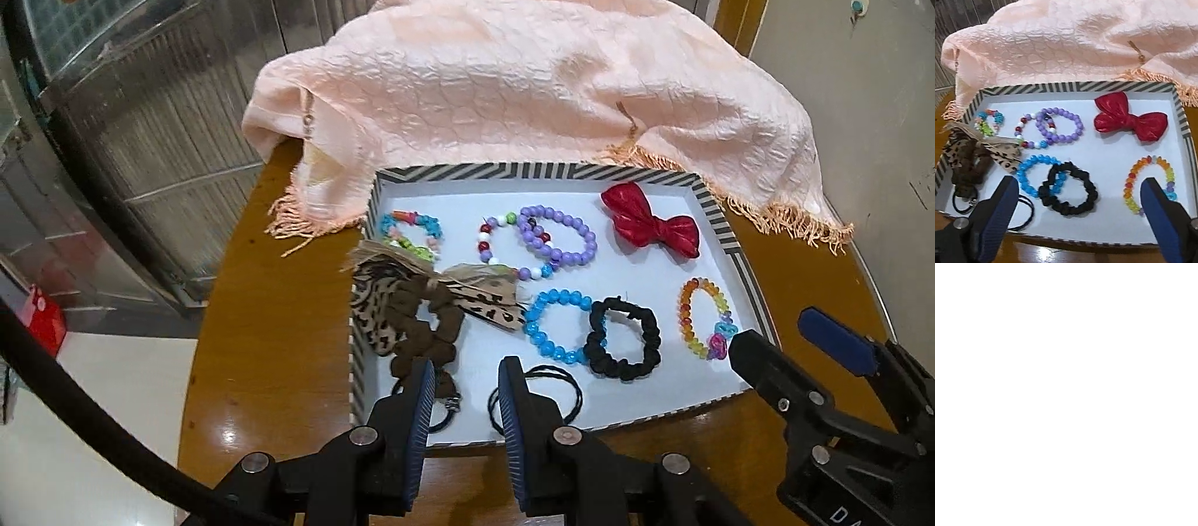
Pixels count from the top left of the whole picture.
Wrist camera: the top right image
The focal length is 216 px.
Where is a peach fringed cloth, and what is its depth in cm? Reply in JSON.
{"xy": [1123, 31], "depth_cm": 34.8}
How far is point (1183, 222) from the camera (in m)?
0.074
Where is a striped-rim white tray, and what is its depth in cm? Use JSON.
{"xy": [1187, 129], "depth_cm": 23.8}
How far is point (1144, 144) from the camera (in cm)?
27.4
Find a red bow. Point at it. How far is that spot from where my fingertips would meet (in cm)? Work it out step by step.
Where the fingertips would meet: at (1079, 182), depth: about 12.9 cm
Red bow: at (1131, 121), depth: about 27.9 cm
Ahead = object depth - fingertip depth = 27.9 - 12.9 = 15.0 cm
Right of the fingertips: about 7.0 cm
Down from the fingertips: about -4.0 cm
Total distance = sqrt(ahead^2 + right^2 + down^2) = sqrt(15.0^2 + 7.0^2 + (-4.0)^2) = 17.0 cm
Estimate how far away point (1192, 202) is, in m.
0.199
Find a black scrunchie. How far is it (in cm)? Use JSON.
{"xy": [1070, 189], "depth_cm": 24.8}
